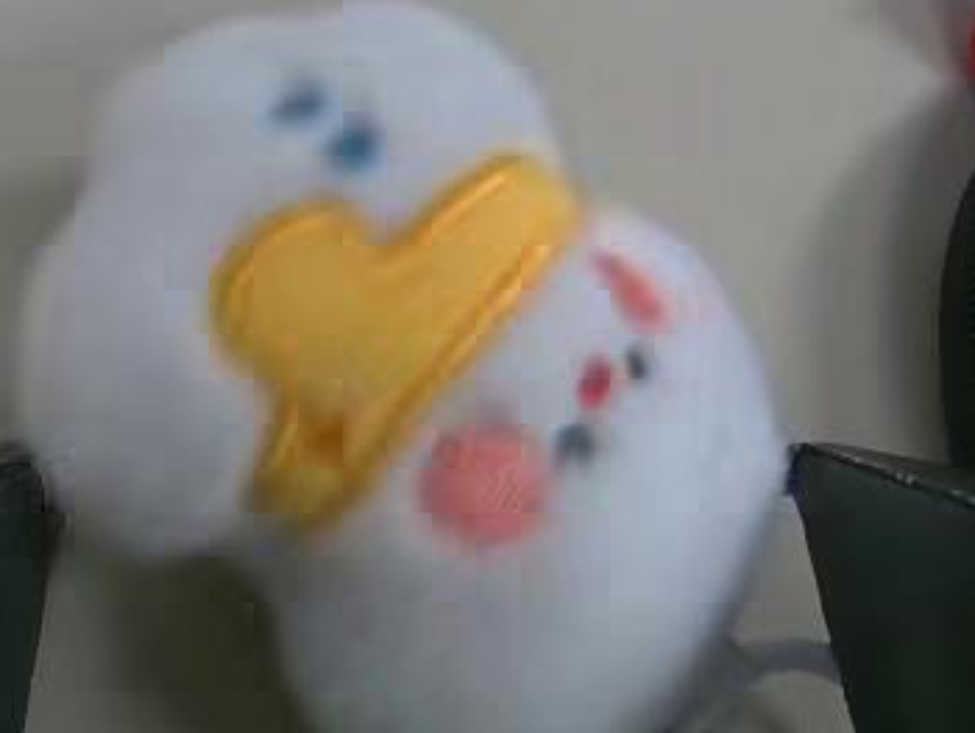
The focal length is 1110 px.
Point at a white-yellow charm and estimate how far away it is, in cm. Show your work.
Location: (413, 452)
Edges: (97, 120), (703, 655)
Size in pixels = sqrt((703 - 97)^2 + (655 - 120)^2) = 808 px
Physical size ≈ 6.7 cm
Distance = focal length * physical size / size in pixels = 1110 * 6.7 / 808 = 9.2 cm
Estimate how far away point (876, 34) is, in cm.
16.0
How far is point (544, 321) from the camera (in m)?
0.090
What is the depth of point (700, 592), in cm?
8.9
